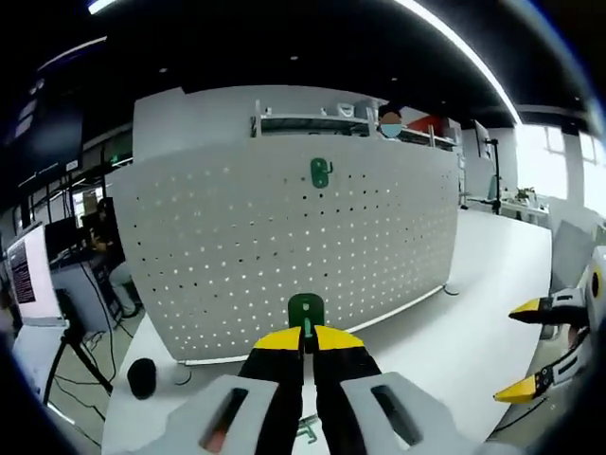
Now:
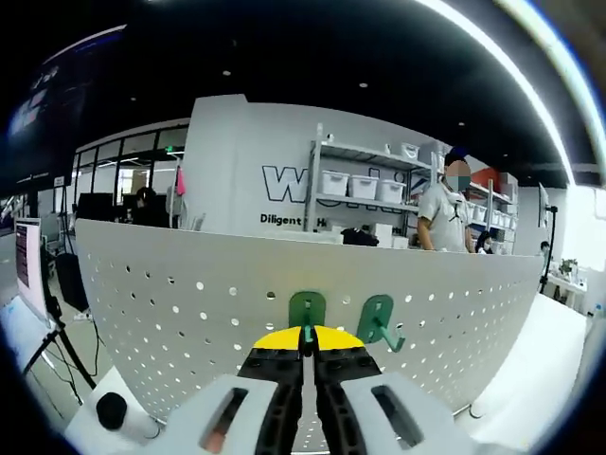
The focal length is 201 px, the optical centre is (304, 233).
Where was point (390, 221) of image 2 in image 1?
hidden
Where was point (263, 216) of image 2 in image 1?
hidden
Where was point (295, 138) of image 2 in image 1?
[235, 118]
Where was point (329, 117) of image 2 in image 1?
[263, 92]
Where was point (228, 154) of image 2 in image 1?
[174, 147]
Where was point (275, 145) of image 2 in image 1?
[216, 128]
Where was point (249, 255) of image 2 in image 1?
[252, 145]
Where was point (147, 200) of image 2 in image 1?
[109, 210]
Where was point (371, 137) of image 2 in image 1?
[307, 104]
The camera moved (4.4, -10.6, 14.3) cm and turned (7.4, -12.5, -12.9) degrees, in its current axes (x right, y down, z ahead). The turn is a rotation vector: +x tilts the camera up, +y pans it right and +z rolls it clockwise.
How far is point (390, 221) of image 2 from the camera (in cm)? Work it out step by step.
Match in image 1: hidden, so can't triangulate
Depth ≈ 286.0 cm
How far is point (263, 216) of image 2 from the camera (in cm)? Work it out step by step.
Match in image 1: hidden, so can't triangulate
Depth ≈ 261.1 cm
